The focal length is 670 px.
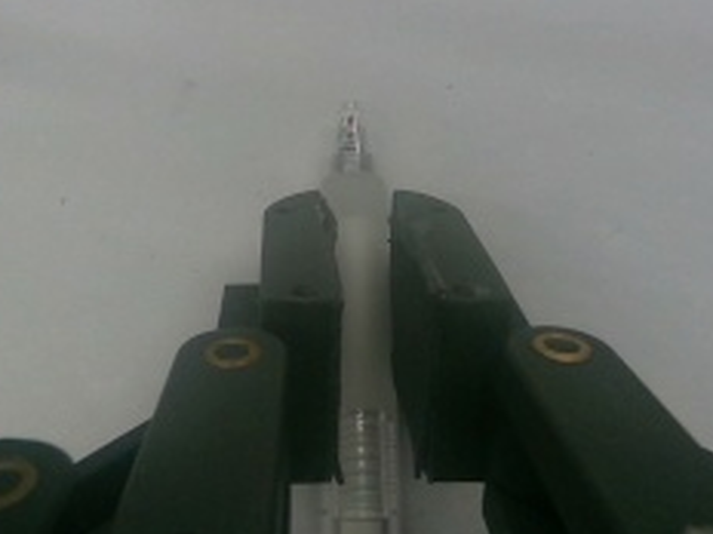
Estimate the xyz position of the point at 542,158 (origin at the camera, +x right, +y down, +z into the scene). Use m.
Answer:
(0.034, -0.020, 0.124)

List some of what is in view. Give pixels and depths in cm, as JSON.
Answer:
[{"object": "pen", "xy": [361, 179], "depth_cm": 11.1}]

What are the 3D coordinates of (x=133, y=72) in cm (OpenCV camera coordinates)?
(-4.4, -3.8, 12.8)

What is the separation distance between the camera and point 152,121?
4.87 inches

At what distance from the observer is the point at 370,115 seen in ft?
0.413

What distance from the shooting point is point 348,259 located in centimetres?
10.0

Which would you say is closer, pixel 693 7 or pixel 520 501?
pixel 520 501

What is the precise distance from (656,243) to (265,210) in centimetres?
6.7

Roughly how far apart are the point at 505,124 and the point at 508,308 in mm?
58

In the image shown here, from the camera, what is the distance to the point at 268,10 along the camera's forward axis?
13.4 cm

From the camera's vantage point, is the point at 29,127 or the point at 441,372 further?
the point at 29,127

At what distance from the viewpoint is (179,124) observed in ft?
0.406

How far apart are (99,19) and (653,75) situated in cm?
11.0

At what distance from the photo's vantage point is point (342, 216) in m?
0.102

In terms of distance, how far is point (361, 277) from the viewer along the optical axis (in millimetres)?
99

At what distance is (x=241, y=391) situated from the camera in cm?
6.7

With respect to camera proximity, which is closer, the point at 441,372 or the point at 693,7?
the point at 441,372
